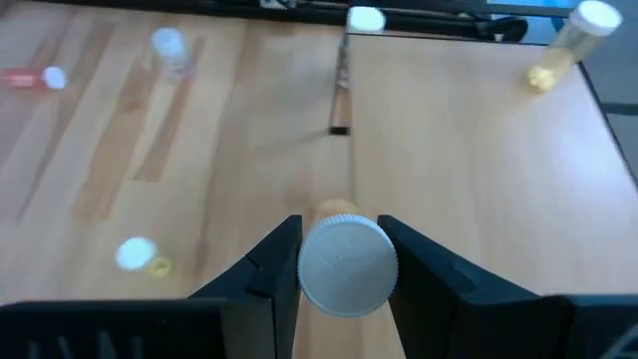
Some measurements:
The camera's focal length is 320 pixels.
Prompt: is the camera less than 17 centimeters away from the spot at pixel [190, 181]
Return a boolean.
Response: false

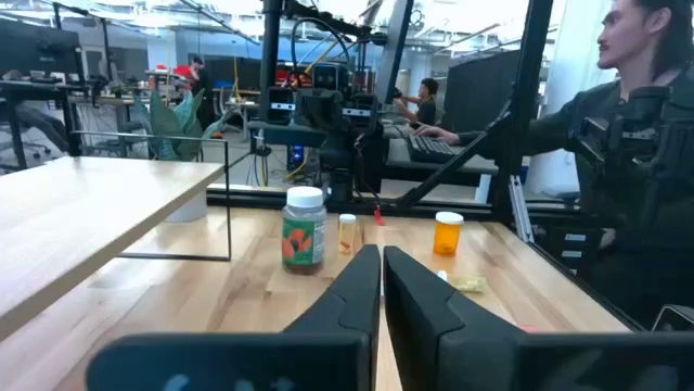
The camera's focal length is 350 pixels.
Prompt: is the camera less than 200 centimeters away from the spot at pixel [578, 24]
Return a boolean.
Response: false

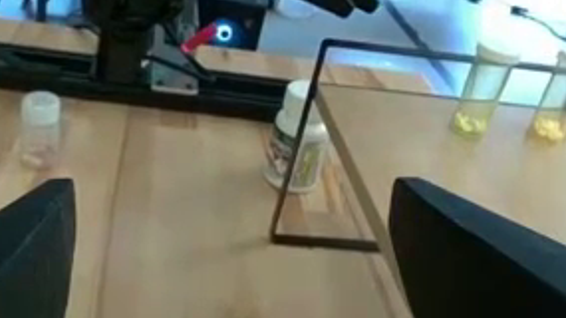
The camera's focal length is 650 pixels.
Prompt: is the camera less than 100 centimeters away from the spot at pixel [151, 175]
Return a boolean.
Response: true

